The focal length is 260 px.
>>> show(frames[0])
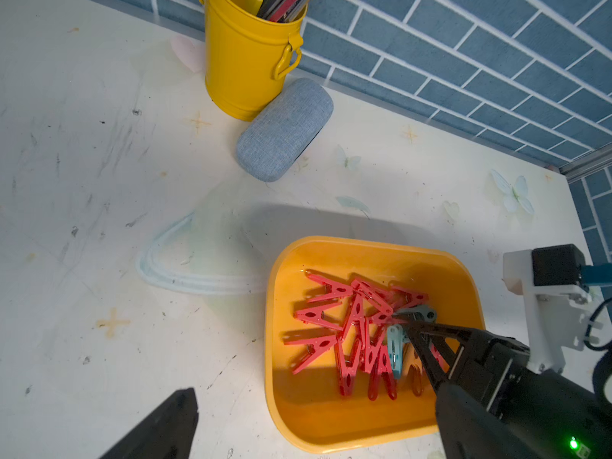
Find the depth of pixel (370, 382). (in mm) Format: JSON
{"answer_mm": 276}

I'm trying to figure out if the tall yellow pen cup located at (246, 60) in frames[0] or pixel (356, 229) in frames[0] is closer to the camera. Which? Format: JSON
{"answer": "tall yellow pen cup located at (246, 60) in frames[0]"}

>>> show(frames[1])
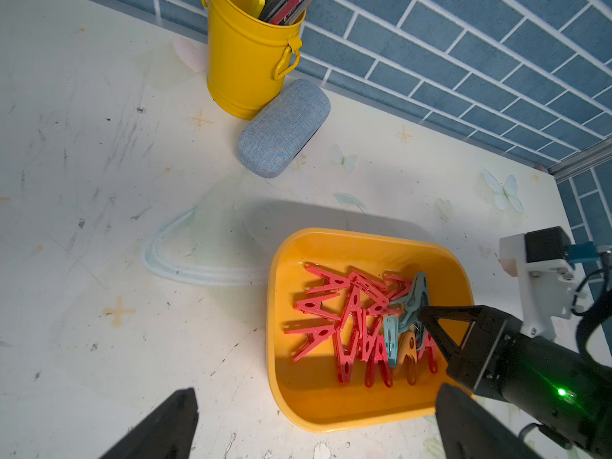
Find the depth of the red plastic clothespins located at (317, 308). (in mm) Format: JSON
{"answer_mm": 284}

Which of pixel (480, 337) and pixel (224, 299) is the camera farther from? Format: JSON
{"answer": "pixel (224, 299)"}

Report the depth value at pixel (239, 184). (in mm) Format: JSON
{"answer_mm": 313}

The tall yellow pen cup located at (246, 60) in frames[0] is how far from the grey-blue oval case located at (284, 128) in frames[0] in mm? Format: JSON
{"answer_mm": 70}

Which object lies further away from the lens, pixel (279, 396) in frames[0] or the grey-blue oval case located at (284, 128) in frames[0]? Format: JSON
{"answer": "grey-blue oval case located at (284, 128) in frames[0]"}

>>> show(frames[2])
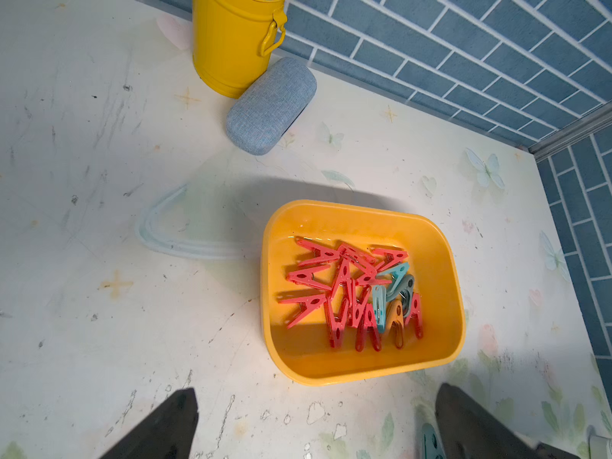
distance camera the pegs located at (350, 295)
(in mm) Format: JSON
{"answer_mm": 312}

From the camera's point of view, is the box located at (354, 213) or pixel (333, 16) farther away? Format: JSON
{"answer": "pixel (333, 16)"}

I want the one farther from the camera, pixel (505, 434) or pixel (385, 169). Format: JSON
{"answer": "pixel (385, 169)"}

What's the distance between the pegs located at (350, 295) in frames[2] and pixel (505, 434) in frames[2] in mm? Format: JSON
{"answer_mm": 253}

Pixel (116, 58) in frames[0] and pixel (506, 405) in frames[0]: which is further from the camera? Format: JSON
{"answer": "pixel (116, 58) in frames[0]"}

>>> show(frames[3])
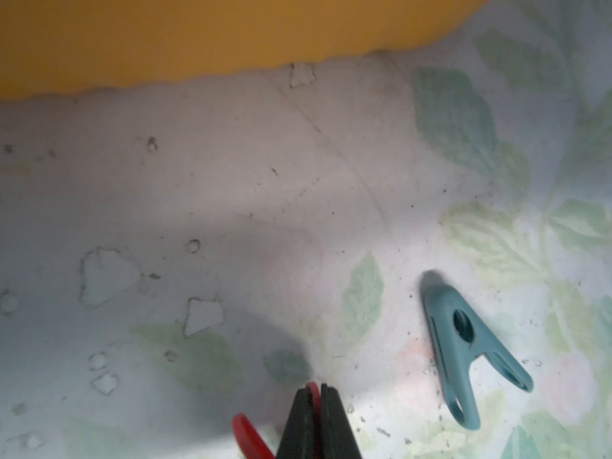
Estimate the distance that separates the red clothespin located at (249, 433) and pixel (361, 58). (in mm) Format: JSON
{"answer_mm": 137}

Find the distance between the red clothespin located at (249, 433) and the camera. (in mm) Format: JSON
{"answer_mm": 92}

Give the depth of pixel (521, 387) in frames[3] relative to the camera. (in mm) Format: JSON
{"answer_mm": 104}

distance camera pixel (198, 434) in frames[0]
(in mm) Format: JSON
{"answer_mm": 219}

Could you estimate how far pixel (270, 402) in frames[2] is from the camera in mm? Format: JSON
{"answer_mm": 256}

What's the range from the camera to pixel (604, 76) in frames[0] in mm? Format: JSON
{"answer_mm": 408}

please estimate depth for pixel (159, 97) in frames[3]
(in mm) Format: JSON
{"answer_mm": 91}

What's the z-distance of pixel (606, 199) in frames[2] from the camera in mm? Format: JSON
{"answer_mm": 532}

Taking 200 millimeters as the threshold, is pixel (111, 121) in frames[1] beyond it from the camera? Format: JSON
{"answer": true}

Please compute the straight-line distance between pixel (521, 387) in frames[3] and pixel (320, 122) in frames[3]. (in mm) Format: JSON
{"answer_mm": 135}

